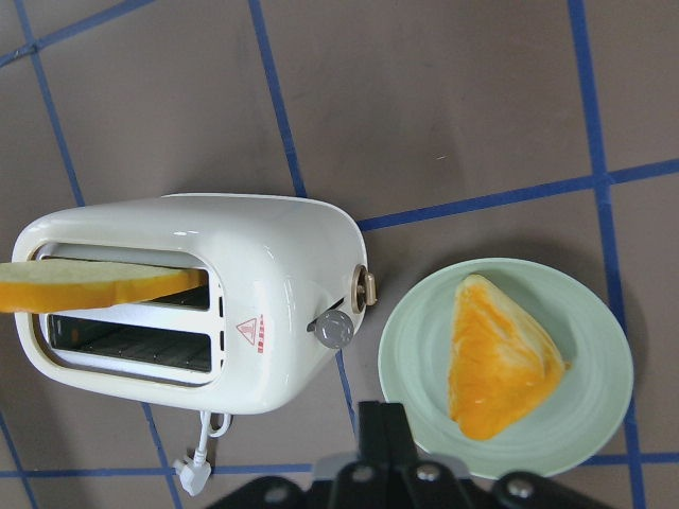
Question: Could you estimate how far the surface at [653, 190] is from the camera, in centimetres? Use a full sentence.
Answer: Seen from the camera, the surface at [653, 190] lies at a depth of 36.0 centimetres.

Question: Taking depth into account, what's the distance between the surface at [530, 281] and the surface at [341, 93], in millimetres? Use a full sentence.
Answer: The vector from the surface at [530, 281] to the surface at [341, 93] has a length of 216 millimetres.

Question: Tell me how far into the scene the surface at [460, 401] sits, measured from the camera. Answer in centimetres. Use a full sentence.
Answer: The surface at [460, 401] has a depth from the camera of 39.8 centimetres.

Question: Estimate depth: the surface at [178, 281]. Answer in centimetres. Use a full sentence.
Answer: The camera is separated from the surface at [178, 281] by 30.1 centimetres.

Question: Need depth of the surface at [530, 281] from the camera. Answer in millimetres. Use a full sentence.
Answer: From the viewpoint of this photo, the surface at [530, 281] is 390 millimetres away.

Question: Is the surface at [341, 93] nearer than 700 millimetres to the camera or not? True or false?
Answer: True.

